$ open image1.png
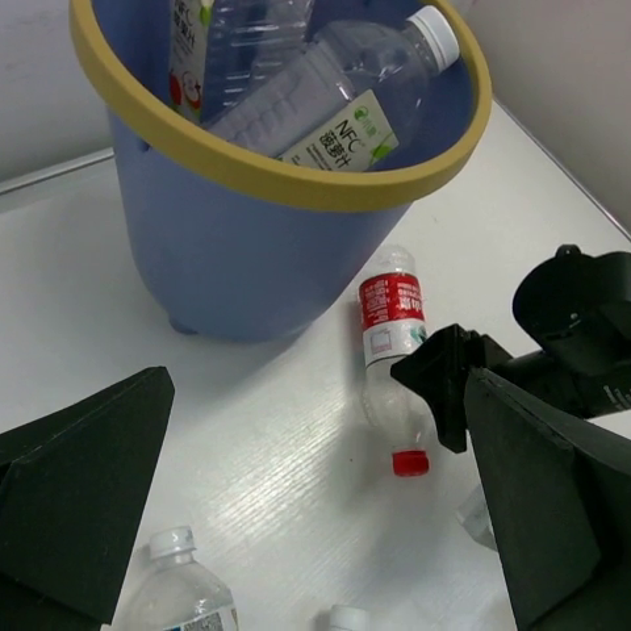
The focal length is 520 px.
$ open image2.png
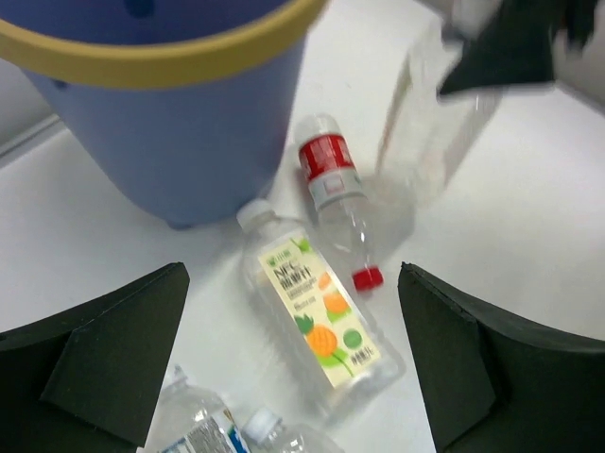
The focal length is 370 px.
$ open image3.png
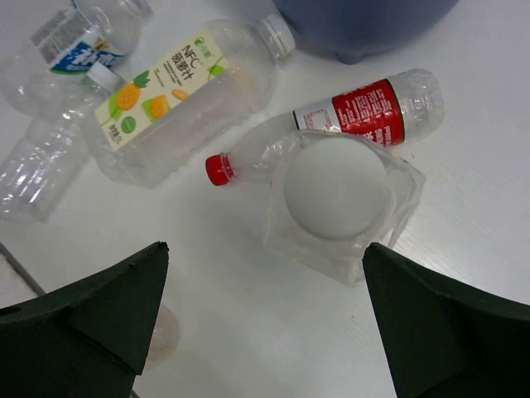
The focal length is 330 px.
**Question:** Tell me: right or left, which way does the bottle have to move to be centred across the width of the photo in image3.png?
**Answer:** Left.

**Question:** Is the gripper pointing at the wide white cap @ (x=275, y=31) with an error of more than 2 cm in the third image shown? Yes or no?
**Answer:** No.

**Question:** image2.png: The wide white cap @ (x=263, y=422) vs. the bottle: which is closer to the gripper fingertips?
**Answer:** The wide white cap.

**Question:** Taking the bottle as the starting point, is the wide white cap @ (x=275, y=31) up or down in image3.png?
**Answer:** Up.

